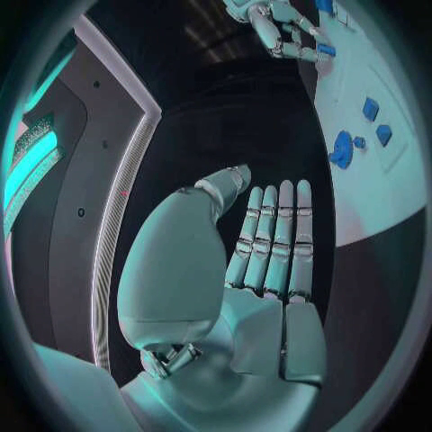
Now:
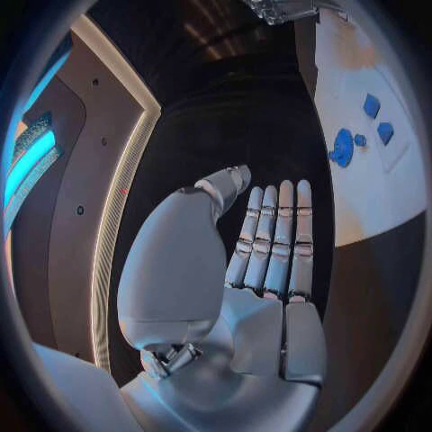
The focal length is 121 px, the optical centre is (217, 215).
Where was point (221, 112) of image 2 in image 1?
[221, 115]
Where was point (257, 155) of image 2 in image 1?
[257, 156]
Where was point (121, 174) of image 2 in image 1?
[122, 176]
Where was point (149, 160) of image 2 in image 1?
[150, 162]
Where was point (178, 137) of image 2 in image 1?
[179, 139]
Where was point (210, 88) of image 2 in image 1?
[210, 91]
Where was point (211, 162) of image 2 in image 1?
[211, 164]
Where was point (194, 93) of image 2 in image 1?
[195, 95]
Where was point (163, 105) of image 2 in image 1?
[163, 108]
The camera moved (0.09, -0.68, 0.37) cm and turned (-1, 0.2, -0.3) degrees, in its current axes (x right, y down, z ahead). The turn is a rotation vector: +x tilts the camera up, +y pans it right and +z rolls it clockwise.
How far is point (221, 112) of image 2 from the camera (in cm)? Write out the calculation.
Same point in image 1: (221, 115)
Lens distortion: too large to triangulate
Depth ≈ 86.5 cm
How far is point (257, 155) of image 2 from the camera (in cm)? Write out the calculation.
Same point in image 1: (257, 156)
Lens distortion: too large to triangulate
Depth ≈ 65.2 cm
